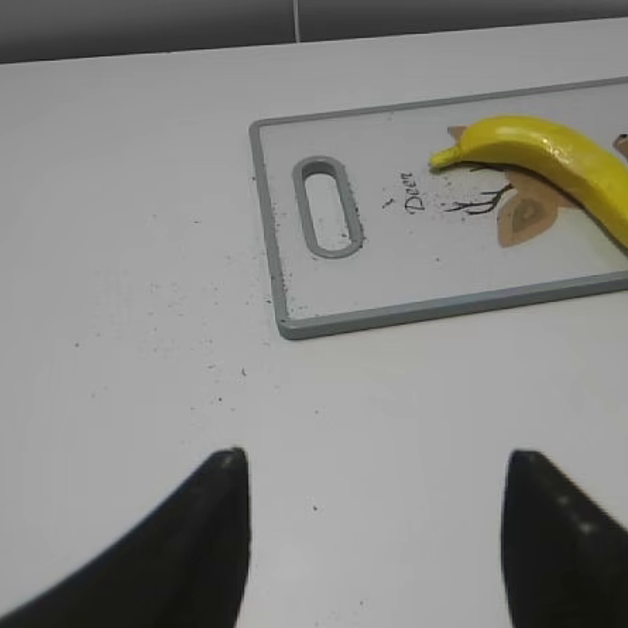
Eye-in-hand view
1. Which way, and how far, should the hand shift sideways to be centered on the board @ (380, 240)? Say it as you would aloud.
right by seven millimetres
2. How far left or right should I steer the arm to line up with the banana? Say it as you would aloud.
right by one hundred twenty-six millimetres
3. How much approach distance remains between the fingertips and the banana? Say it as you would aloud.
three hundred ninety-nine millimetres
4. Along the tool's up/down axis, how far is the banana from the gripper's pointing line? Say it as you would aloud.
up by thirteen millimetres
